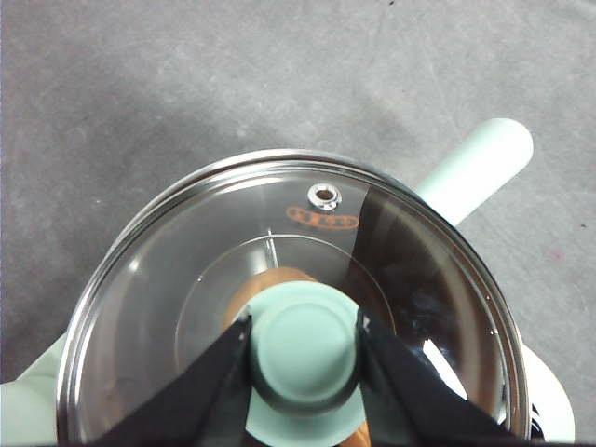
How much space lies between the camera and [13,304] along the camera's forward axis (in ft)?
0.928

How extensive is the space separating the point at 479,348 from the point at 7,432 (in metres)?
0.206

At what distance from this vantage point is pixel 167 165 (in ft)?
1.049

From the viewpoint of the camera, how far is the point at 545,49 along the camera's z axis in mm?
387

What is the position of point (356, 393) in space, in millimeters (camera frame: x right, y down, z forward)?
(14, 47, 117)

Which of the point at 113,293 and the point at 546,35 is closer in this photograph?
the point at 113,293

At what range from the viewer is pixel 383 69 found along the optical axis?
1.193 feet

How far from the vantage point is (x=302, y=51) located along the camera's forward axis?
0.360 m

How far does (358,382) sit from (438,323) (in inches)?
2.70

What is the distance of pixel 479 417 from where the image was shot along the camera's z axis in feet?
0.236

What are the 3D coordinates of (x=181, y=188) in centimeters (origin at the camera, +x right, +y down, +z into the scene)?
(-4.8, -1.4, 16.4)

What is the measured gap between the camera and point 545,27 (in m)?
0.395

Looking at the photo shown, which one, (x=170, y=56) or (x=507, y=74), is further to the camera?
(x=507, y=74)

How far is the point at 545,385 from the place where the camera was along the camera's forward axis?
0.250 meters

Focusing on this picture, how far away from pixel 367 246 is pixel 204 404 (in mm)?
109

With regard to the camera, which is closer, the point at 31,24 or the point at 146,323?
the point at 146,323

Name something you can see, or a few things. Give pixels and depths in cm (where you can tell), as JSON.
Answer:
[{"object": "potato", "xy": [271, 279]}, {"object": "knob", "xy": [304, 348], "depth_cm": 10.9}]

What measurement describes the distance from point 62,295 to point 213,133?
15.7 centimetres
